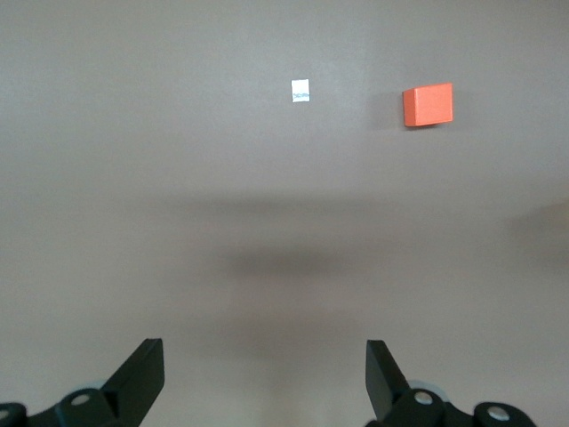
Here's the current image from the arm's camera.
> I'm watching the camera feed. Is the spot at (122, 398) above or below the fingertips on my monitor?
The spot at (122, 398) appears below the fingertips in the photo.
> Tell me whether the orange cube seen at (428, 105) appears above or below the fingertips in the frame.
In the frame, the orange cube seen at (428, 105) is above the fingertips.
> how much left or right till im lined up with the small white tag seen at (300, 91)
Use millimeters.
About 29 mm right.
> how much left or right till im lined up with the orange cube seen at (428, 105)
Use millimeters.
About 194 mm right.
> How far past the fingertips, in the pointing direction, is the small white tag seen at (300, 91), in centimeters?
34.2 cm more.
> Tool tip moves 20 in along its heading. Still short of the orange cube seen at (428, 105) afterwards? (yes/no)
No.
